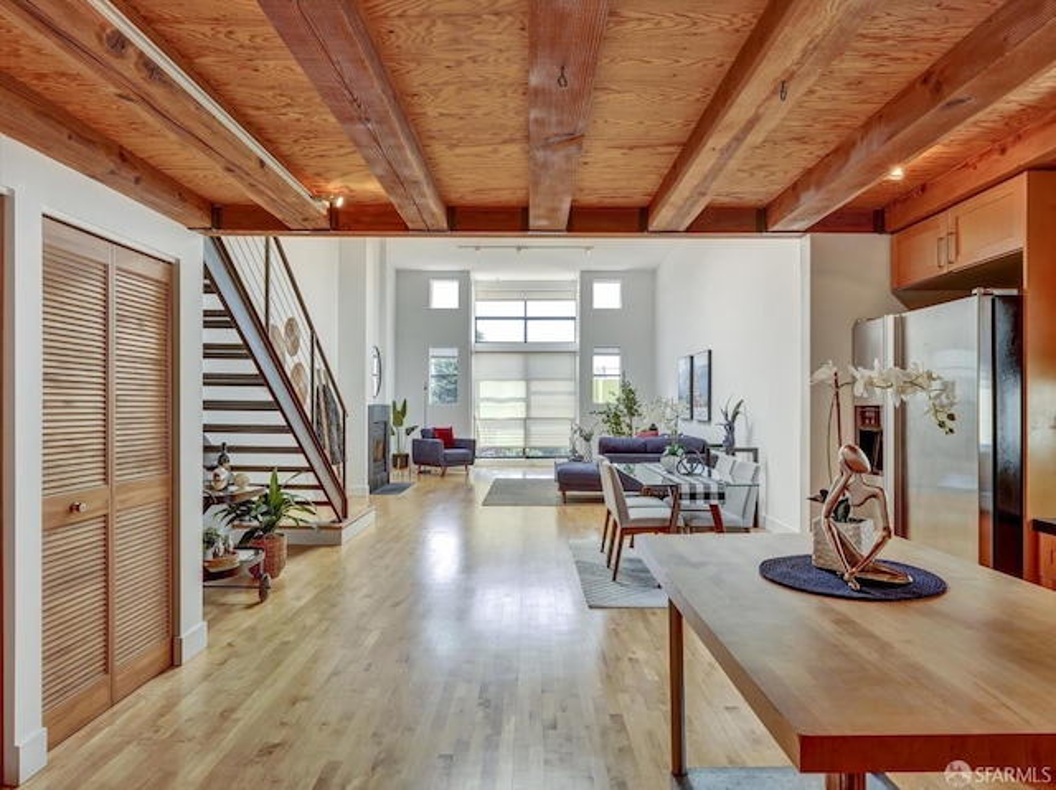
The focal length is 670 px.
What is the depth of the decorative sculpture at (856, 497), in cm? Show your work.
Edges: (841, 445), (884, 583)
True size: about 37.9 cm
Size in pixels = sqrt((884 - 841)^2 + (583 - 445)^2) = 145 px
Depth = focal length * true size / size in pixels = 670 * 37.9 / 145 = 175.1 cm
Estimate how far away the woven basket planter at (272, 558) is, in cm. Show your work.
Edges: (274, 532), (274, 579)
True size: about 33.0 cm
Size in pixels = 579 - 532 = 47 px
Depth = focal length * true size / size in pixels = 670 * 33.0 / 47 = 470.4 cm
